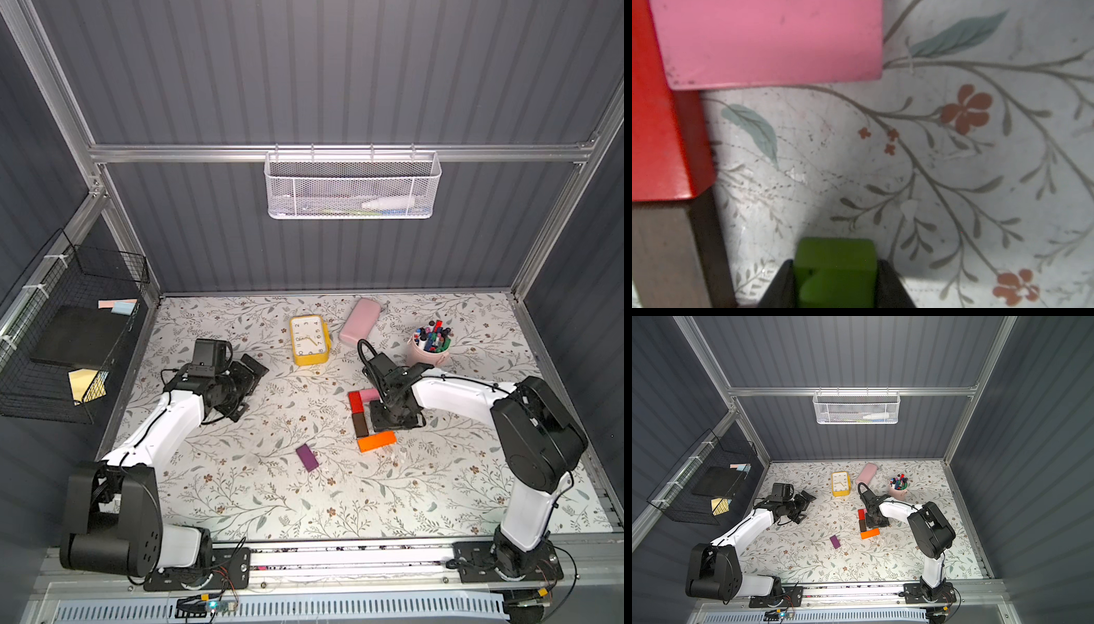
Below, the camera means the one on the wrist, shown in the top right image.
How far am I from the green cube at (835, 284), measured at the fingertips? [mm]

14 mm

